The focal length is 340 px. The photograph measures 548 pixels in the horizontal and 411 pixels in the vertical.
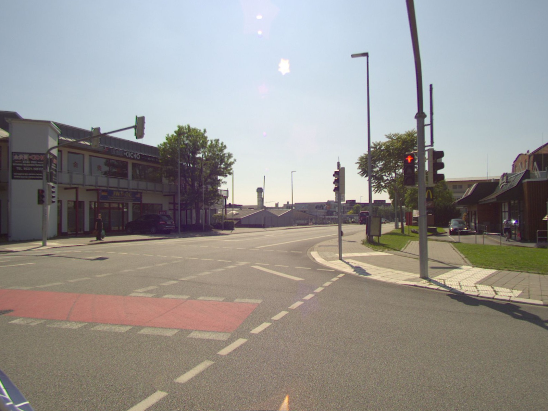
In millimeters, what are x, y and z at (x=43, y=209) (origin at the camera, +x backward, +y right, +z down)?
(-18303, -12546, 190)

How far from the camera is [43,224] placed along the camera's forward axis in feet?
73.3

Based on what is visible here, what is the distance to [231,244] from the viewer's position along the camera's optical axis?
17.6 m

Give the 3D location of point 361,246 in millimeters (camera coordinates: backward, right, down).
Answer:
(-15296, 3872, 1748)

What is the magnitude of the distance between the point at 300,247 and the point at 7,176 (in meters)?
22.2

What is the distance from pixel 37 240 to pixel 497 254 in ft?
81.8

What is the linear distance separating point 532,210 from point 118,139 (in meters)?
35.0

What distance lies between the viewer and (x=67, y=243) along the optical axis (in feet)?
65.8

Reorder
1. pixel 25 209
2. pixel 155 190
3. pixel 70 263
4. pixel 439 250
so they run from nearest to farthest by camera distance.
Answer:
pixel 70 263 < pixel 439 250 < pixel 25 209 < pixel 155 190

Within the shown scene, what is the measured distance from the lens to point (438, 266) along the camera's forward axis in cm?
968

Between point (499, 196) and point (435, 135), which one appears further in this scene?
point (499, 196)

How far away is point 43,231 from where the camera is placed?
22295mm

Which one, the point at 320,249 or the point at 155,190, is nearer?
the point at 320,249

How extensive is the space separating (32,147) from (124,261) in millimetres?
16970

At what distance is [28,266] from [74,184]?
19.3m

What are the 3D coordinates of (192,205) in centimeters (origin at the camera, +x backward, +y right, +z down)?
(-3564, -853, 3)

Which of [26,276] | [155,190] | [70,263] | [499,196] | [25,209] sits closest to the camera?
[26,276]

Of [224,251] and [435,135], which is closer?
[435,135]

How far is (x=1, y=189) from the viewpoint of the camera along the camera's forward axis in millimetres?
24712

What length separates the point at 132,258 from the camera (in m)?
11.5

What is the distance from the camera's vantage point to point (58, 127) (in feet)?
88.7

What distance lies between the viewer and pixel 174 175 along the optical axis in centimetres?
3363

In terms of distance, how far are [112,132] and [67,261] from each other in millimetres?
7728
